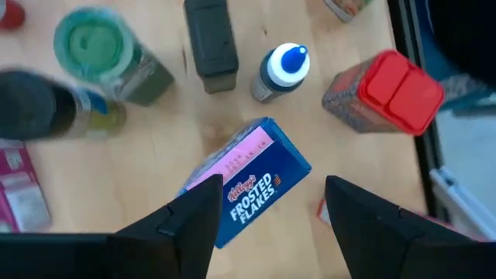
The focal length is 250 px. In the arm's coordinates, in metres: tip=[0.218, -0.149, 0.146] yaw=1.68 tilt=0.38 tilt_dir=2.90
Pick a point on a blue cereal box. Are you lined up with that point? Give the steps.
Blue cereal box: at (262, 166)
Going straight down, the gripper lands at: (261, 176)
Error right in the image ≈ 0.001 m
Error up in the image ≈ 0.006 m
Image right, in the arm's axes = (cos(yaw), sin(yaw)) = (cos(1.68), sin(1.68)) = (-0.109, 0.994)
Image up, in the arm's axes = (-sin(yaw), cos(yaw)) = (-0.994, -0.109)
Move = error right * image right + error up * image up = 0.001 * (-0.109, 0.994) + 0.006 * (-0.994, -0.109) = (-0.006, 0.000) m
Goal = tip + move = (0.218, -0.149) + (-0.006, 0.000) = (0.212, -0.149) m
Distance to move = sqrt((-0.006)^2 + 0.000^2) = 0.006 m
Lined up (within 0.02 m)? 0.006 < 0.02, so yes
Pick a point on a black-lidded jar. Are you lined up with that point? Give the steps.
Black-lidded jar: at (52, 111)
Going straight down, the gripper lands at: (261, 176)
Error right in the image ≈ -0.122 m
Error up in the image ≈ 0.037 m
Image right, in the arm's axes = (cos(yaw), sin(yaw)) = (cos(1.68), sin(1.68)) = (-0.109, 0.994)
Image up, in the arm's axes = (-sin(yaw), cos(yaw)) = (-0.994, -0.109)
Move = error right * image right + error up * image up = -0.122 * (-0.109, 0.994) + 0.037 * (-0.994, -0.109) = (-0.023, -0.125) m
Goal = tip + move = (0.218, -0.149) + (-0.023, -0.125) = (0.195, -0.274) m
Distance to move = sqrt((-0.023)^2 + (-0.125)^2) = 0.127 m
Lined up (within 0.02 m)? 0.127 >= 0.02, so no
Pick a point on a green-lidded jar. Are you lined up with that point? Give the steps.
Green-lidded jar: at (101, 53)
Going straight down, the gripper lands at: (261, 176)
Error right in the image ≈ -0.092 m
Error up in the image ≈ 0.071 m
Image right, in the arm's axes = (cos(yaw), sin(yaw)) = (cos(1.68), sin(1.68)) = (-0.109, 0.994)
Image up, in the arm's axes = (-sin(yaw), cos(yaw)) = (-0.994, -0.109)
Move = error right * image right + error up * image up = -0.092 * (-0.109, 0.994) + 0.071 * (-0.994, -0.109) = (-0.061, -0.099) m
Goal = tip + move = (0.218, -0.149) + (-0.061, -0.099) = (0.157, -0.248) m
Distance to move = sqrt((-0.061)^2 + (-0.099)^2) = 0.116 m
Lined up (within 0.02 m)? 0.116 >= 0.02, so no
